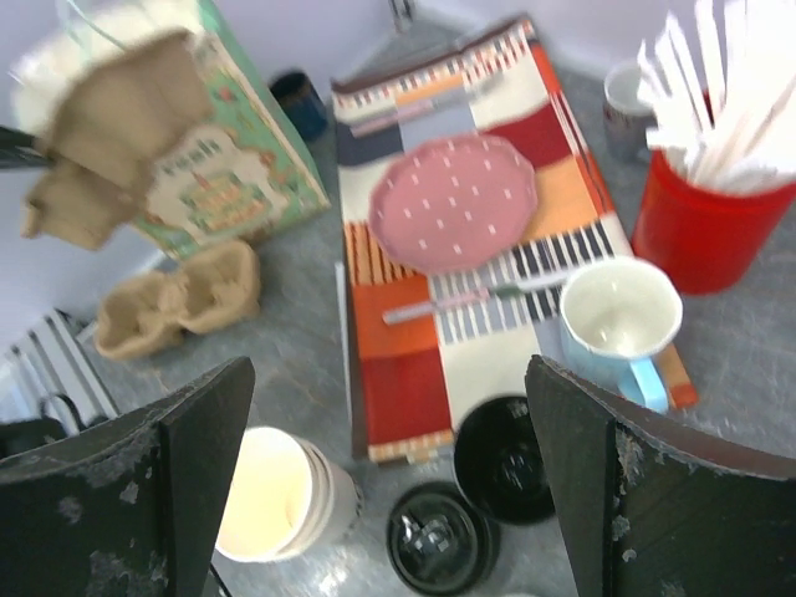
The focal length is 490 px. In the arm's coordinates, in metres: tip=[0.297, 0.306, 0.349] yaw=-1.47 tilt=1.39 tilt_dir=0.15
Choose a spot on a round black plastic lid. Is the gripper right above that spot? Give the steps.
Round black plastic lid: pixel (443, 544)
Spot straight below the gripper: (489, 491)
Gap right in the image ≈ -0.041 m
Gap up in the image ≈ -0.035 m
Image right, in the arm's axes = (cos(yaw), sin(yaw)) = (cos(-1.47), sin(-1.47)) = (0.101, -0.995)
Image up, in the arm's axes = (-sin(yaw), cos(yaw)) = (0.995, 0.101)
Move = gap right × image right + gap up × image up = -0.041 × (0.101, -0.995) + (-0.035) × (0.995, 0.101) = (-0.039, 0.037) m
Target = tip + move = (0.297, 0.306) + (-0.039, 0.037) = (0.258, 0.343) m
Distance to move = √((-0.039)² + 0.037²) = 0.054 m
Lined up (within 0.02 m)? 0.054 ≥ 0.02, so no
